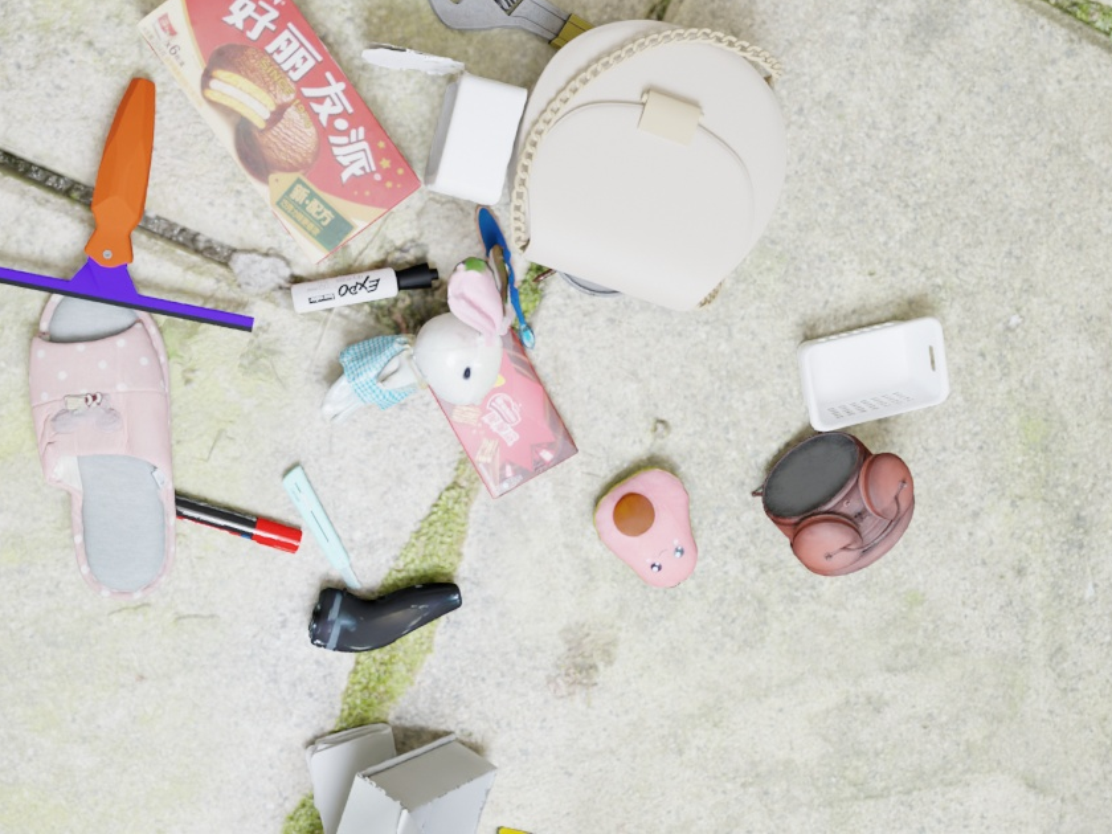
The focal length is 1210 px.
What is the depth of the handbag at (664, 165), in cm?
97.4
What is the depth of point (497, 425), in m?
1.065
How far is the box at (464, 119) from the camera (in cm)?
97.6
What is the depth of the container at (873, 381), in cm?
109.2
